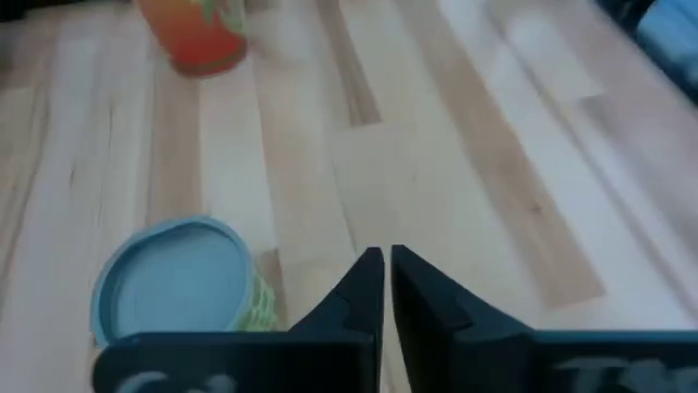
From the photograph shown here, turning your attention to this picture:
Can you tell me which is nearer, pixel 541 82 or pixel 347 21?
pixel 541 82

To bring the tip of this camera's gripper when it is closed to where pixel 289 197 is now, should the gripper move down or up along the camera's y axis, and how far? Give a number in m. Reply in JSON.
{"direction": "up", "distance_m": 0.021}

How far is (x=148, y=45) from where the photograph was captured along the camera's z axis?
1.003 feet

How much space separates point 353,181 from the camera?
0.235m

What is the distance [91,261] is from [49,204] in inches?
2.21

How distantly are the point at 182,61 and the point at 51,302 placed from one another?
190 mm

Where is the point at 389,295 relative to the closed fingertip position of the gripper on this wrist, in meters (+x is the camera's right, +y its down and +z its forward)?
(0.010, 0.031, 0.077)

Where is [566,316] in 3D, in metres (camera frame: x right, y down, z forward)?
(0.117, 0.063, 0.191)

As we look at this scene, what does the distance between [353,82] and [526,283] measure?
0.190 meters

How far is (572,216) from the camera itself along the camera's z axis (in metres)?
0.221

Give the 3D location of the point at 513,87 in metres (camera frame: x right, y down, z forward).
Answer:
(0.127, -0.089, 0.277)

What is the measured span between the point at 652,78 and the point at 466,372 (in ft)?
1.133

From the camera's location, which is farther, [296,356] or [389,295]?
[389,295]

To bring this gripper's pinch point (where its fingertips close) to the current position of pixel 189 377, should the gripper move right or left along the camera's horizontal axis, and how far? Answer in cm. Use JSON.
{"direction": "left", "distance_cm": 2.7}

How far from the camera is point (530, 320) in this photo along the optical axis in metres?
0.190

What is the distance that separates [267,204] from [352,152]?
0.068 meters

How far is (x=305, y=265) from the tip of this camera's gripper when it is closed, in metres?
0.105

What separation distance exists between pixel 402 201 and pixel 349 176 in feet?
0.129

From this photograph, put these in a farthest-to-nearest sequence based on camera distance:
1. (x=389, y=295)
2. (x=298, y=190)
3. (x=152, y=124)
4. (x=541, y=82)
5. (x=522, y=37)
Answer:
(x=522, y=37)
(x=541, y=82)
(x=152, y=124)
(x=298, y=190)
(x=389, y=295)

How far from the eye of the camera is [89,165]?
24.2 cm

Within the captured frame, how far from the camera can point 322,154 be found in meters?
0.246

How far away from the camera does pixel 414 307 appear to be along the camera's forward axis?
77 millimetres

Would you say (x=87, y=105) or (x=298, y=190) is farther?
(x=87, y=105)

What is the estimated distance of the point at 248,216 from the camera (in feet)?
0.728

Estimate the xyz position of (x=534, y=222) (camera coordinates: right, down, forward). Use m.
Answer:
(0.114, 0.014, 0.219)

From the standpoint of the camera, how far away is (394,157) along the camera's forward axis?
244 mm

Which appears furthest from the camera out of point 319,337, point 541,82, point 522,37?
point 522,37
